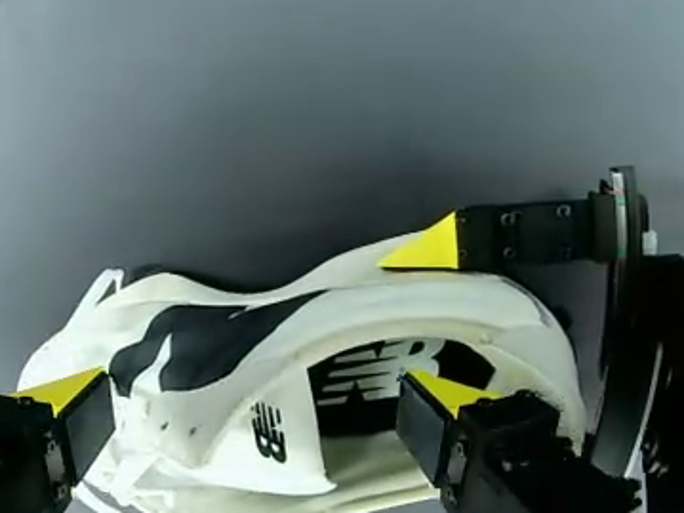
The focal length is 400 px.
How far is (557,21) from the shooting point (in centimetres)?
17.5

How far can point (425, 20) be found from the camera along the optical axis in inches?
7.08

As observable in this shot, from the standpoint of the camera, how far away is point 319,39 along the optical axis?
0.604 ft

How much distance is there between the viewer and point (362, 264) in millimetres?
178

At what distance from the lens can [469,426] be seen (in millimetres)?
78

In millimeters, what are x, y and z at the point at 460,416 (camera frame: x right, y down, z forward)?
(28, 36, 84)

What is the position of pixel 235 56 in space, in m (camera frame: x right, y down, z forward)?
(-0.053, -0.105, 0.188)

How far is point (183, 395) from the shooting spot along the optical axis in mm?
121

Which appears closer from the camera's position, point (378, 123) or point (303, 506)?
point (303, 506)

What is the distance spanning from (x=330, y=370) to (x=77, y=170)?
0.613ft

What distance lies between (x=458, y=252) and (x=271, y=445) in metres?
0.090

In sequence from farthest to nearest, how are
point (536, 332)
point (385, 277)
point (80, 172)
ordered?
1. point (80, 172)
2. point (385, 277)
3. point (536, 332)

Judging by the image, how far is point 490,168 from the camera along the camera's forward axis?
0.189 metres

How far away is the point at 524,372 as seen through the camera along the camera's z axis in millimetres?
101

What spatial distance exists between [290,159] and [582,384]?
0.213 meters

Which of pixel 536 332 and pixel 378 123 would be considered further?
pixel 378 123

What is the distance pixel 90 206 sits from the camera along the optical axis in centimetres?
20.4

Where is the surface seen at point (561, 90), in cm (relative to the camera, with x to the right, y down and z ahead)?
(12.3, -8.3, 18.1)

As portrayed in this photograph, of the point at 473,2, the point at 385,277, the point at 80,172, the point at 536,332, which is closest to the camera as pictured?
the point at 536,332

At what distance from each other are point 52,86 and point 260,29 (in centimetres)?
14.5

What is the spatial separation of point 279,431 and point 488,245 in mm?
93

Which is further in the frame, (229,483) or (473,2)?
(473,2)

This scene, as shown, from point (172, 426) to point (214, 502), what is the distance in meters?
0.038
